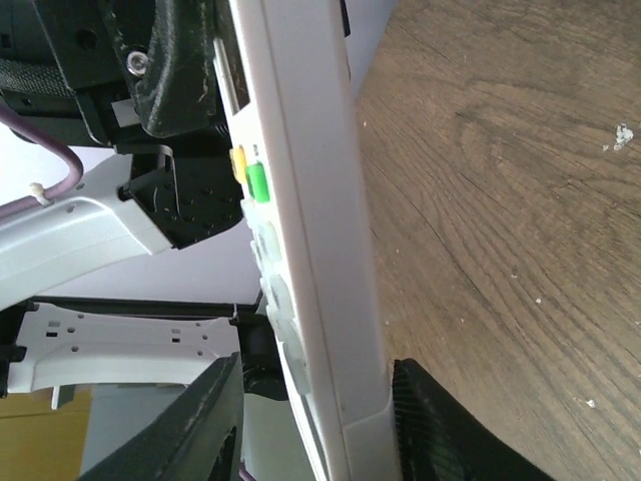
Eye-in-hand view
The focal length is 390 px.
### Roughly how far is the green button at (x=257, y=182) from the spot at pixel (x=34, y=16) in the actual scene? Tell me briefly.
About 18.9 cm apart.

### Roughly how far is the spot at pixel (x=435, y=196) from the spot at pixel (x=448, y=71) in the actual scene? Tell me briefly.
About 12.4 cm apart.

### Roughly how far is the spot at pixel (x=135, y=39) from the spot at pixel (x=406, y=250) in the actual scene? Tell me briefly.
About 33.8 cm apart.

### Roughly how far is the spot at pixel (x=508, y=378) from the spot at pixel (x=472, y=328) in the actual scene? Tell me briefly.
About 4.8 cm apart.

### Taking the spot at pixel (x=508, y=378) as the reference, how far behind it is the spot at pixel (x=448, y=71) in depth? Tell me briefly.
I'd say 9.3 cm.

